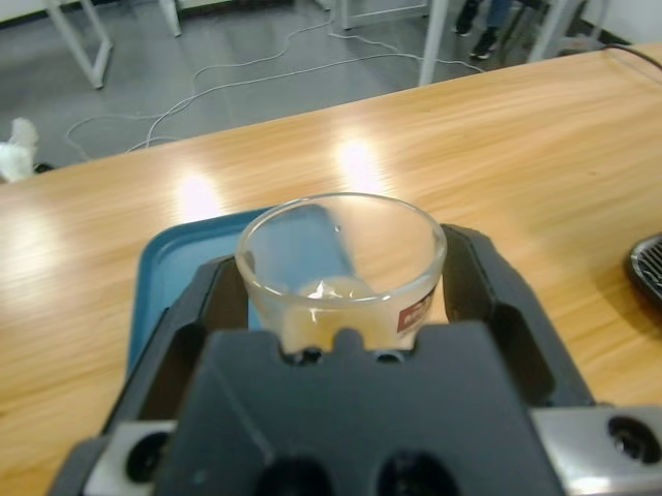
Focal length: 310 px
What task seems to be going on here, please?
Gripping and moving a glass cup
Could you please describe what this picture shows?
A dark gripper holds a clear glass cup above a light wooden table with a blue tray on it, with a grey floor and white cables in the background.
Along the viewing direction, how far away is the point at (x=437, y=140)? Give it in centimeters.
35.4
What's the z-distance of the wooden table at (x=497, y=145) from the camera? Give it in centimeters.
34.5
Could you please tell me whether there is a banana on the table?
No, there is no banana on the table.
